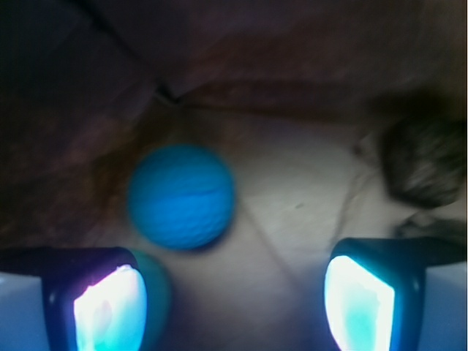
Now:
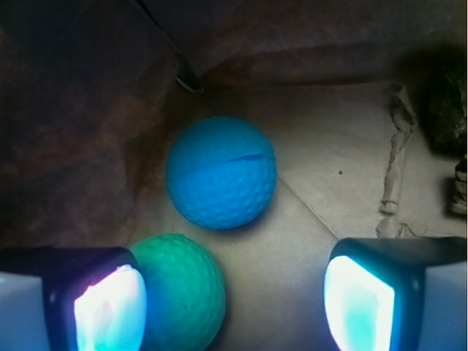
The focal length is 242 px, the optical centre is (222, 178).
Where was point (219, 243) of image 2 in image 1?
[178, 259]
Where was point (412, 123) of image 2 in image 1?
[375, 167]
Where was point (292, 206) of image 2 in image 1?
[248, 233]
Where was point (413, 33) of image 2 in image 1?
[389, 78]
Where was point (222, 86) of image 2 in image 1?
[201, 106]
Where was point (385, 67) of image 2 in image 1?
[357, 108]
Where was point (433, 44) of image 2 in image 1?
[409, 91]
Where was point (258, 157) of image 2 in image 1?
[217, 187]
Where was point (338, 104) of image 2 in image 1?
[306, 140]
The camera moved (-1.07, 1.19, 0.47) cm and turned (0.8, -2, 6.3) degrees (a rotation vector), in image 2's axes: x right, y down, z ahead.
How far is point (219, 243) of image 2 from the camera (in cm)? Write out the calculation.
In image 1: (178, 259)
Lens distortion: small
With the camera's turn undone = (178, 259) rotated by (-0.8, 2, -6.3) degrees = (196, 266)
Shift in x = 196 - 219 = -23 px
Pixels from centre = 196 - 222 = -26 px
Depth = (focal length * move right - pixels from centre * move ahead) / shift = (242 * (-1.07) - (-26) * 0.47) / (-23) = (-258.94 - (-12.22)) / (-23) = -246.72 / (-23) = 10.7 cm
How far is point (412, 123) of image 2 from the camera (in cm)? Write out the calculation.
In image 1: (375, 167)
Lens distortion: too large to triangulate
Estimated depth: about 9.1 cm
